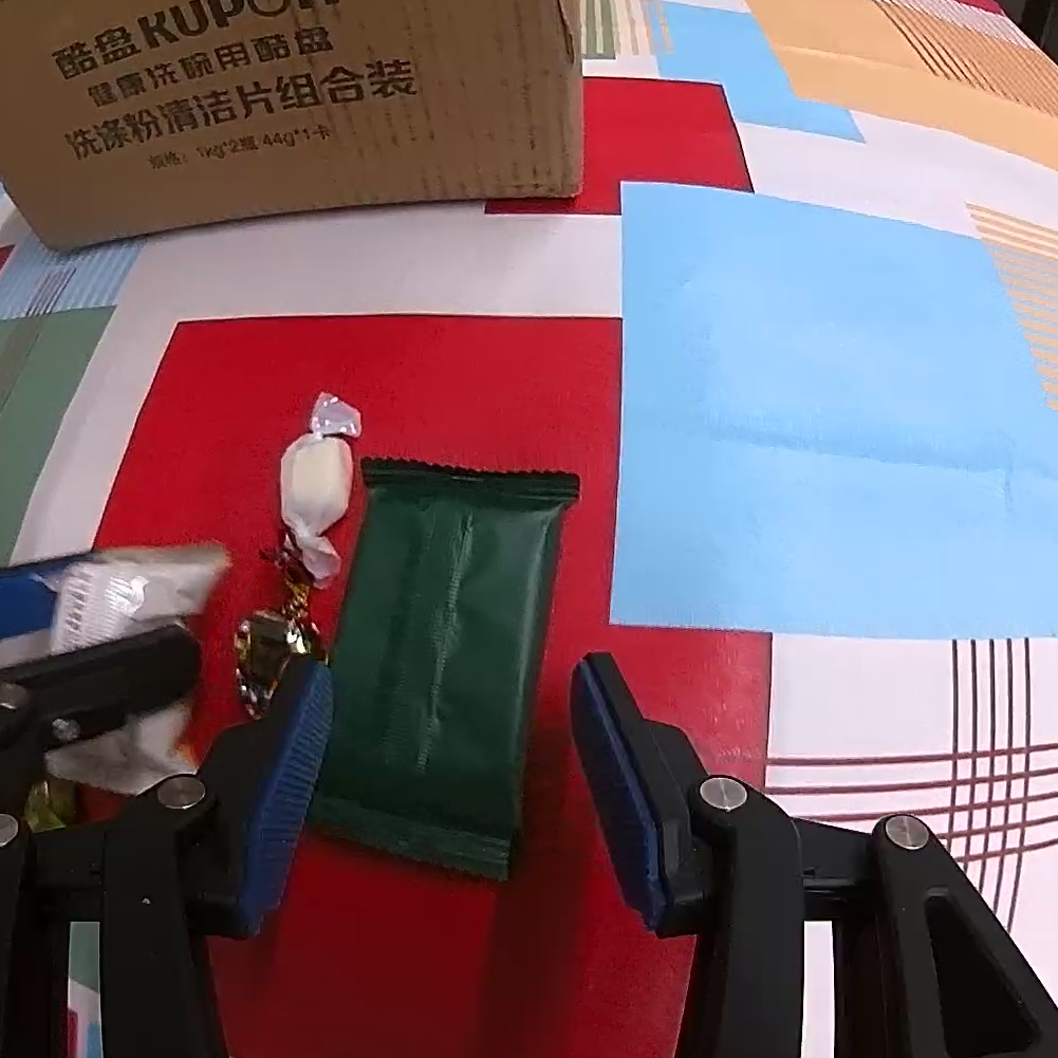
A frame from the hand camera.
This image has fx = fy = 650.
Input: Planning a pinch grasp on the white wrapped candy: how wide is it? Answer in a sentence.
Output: From the image, the width of the white wrapped candy is estimated at 1.9 cm.
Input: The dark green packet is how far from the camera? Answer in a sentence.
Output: The picture puts the dark green packet at a depth of 13.8 cm.
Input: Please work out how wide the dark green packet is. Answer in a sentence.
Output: In reality, the dark green packet is 4.6 cm wide.
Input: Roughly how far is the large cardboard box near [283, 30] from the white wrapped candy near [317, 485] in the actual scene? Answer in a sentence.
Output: The actual distance between the large cardboard box and the white wrapped candy is close to 13.2 cm.
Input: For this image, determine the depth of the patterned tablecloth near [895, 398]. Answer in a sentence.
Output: From where the picture was taken, the patterned tablecloth is about 15.4 cm away.
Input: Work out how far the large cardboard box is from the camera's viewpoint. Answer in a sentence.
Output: Relative to the camera, the large cardboard box sits at a depth of 14.7 cm.
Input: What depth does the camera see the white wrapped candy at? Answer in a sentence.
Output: Relative to the camera, the white wrapped candy sits at a depth of 16.0 cm.
